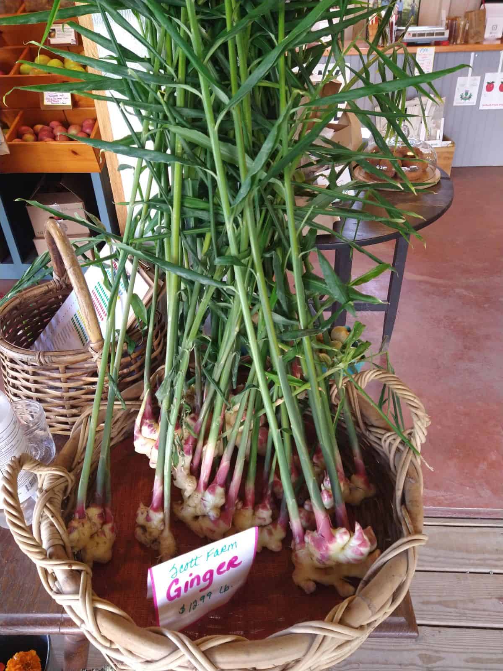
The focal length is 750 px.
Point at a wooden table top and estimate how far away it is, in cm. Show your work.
Pixel: (403, 201)
Edges: (317, 246), (452, 191)
Size in pixels = sqrt((452 - 317)**2 + (246 - 191)**2) = 146 px
Real size ~ 42.7 cm
Depth = focal length * real size / size in pixels = 750 * 42.7 / 146 = 219.3 cm
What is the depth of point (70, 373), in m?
1.328
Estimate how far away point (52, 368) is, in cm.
132.6
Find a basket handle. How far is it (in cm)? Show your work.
Pixel: (76, 280)
Edges: (49, 219), (100, 355)
Size in pixels = sqrt((100 - 49)**2 + (355 - 219)**2) = 145 px
Real size ~ 23.6 cm
Depth = focal length * real size / size in pixels = 750 * 23.6 / 145 = 122.1 cm
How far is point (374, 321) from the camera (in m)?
2.890
